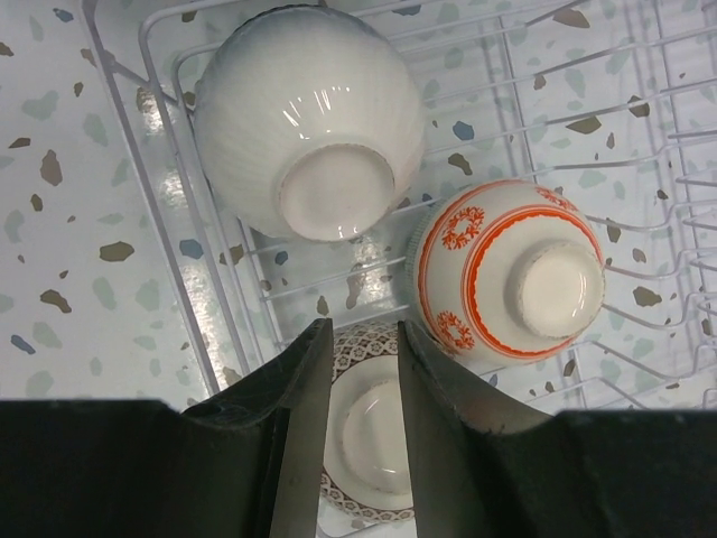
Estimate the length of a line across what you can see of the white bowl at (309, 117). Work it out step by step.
True size ≈ 10.4 cm
Opposite edges: (195, 111), (423, 134)
Apparent size = √((423 - 195)² + (134 - 111)²) = 229 px
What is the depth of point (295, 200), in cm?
18.4
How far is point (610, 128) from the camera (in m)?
0.316
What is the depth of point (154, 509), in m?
0.036
